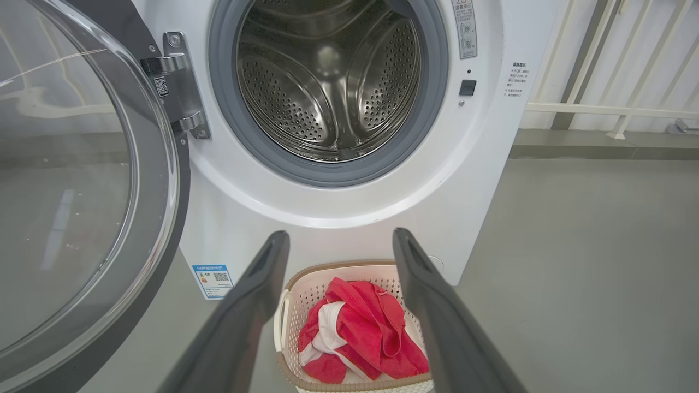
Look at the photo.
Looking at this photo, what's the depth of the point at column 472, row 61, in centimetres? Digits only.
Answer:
37.4
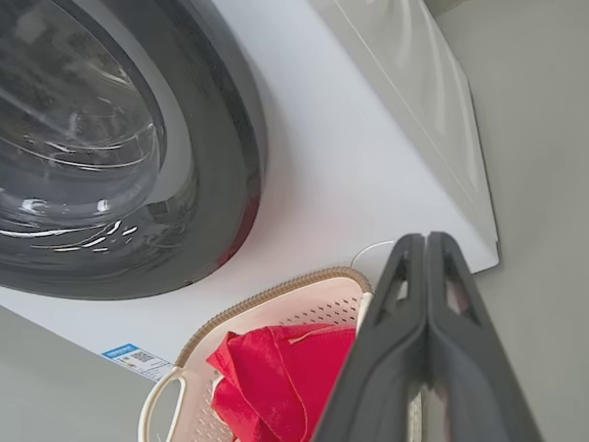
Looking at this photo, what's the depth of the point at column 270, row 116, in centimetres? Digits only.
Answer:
47.7
